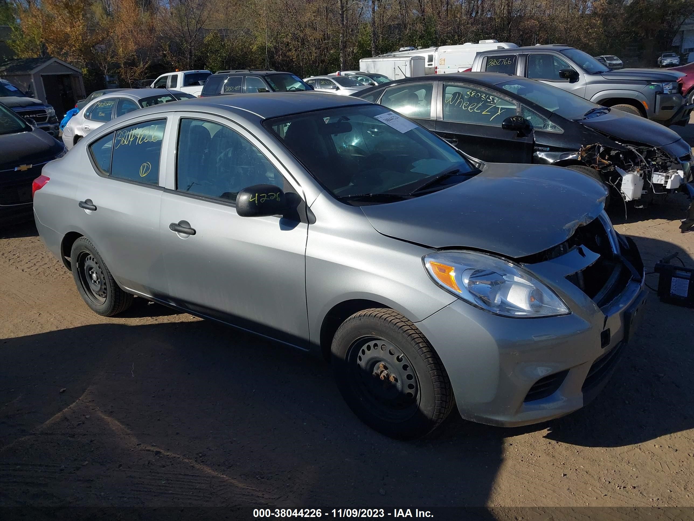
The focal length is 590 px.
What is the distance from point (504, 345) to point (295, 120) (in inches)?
79.0

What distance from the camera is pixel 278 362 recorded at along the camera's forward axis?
165 inches

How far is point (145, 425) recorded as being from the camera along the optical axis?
3.50 meters

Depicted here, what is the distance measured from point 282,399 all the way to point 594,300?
76.3 inches

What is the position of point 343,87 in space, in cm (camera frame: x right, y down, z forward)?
(-11, -588, 1994)

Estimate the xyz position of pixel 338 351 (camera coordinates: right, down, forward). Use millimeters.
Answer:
(-46, 508, 3266)

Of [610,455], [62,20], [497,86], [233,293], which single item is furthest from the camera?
[62,20]

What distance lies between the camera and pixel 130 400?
379 cm

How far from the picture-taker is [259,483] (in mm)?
2951

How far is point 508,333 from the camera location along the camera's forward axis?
2.66 m

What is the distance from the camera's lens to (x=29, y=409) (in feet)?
12.2

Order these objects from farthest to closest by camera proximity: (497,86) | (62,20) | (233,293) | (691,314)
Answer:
(62,20), (497,86), (691,314), (233,293)

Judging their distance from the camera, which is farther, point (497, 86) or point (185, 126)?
point (497, 86)

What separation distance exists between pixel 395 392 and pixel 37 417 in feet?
7.39

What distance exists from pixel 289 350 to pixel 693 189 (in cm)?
498

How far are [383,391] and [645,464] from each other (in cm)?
136

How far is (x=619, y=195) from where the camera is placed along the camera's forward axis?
6.85 meters

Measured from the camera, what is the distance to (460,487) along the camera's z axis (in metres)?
2.86

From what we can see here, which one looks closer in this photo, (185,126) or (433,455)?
(433,455)

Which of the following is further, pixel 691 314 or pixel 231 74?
pixel 231 74

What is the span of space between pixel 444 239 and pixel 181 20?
34.8m

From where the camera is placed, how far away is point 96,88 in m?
32.6

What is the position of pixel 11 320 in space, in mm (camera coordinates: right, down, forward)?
(-2915, 521, 5098)
